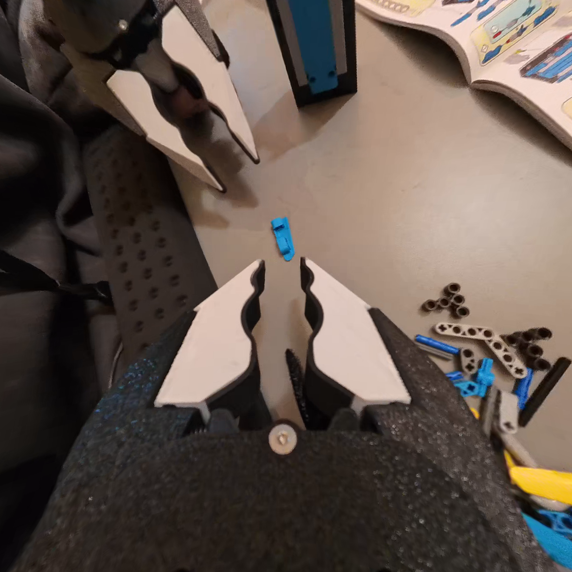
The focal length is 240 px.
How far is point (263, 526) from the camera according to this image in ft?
0.132

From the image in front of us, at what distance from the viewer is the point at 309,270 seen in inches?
4.72

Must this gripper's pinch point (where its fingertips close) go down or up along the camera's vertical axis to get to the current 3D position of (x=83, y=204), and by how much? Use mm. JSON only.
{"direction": "up", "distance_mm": 84}

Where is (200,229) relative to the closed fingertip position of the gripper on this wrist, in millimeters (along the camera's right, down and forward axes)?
(-85, -42, 89)

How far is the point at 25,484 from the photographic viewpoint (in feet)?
0.578

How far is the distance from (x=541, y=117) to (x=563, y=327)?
0.451 ft

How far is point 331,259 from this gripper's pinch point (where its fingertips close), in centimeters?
5.7

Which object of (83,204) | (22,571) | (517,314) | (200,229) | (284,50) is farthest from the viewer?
(83,204)

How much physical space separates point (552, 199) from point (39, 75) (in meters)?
0.482

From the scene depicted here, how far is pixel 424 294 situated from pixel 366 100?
0.179 meters

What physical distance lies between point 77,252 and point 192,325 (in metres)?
0.287

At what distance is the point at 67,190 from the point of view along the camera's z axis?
0.281 m

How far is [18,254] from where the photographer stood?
228mm

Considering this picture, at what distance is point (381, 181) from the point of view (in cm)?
19.5

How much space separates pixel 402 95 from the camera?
0.204m

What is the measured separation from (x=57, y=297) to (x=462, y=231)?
1.152 feet

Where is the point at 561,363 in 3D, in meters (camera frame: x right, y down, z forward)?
(0.156, 0.044, 0.136)

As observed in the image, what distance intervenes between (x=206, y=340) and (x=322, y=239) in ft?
0.474

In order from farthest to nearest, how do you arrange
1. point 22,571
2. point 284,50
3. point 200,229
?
point 200,229
point 284,50
point 22,571

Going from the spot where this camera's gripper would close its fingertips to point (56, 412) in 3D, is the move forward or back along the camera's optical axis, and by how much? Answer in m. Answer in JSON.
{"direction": "forward", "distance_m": 0.049}

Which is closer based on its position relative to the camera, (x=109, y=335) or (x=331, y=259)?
(x=331, y=259)

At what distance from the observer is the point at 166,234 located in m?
0.229

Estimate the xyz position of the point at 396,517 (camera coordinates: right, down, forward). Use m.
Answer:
(0.019, 0.040, 0.041)

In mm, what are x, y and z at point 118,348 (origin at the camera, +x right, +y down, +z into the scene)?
(-176, 65, 253)

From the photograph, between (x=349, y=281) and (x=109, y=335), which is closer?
(x=349, y=281)

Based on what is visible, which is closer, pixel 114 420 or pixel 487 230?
pixel 114 420

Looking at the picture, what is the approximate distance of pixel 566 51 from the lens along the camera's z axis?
0.158 m
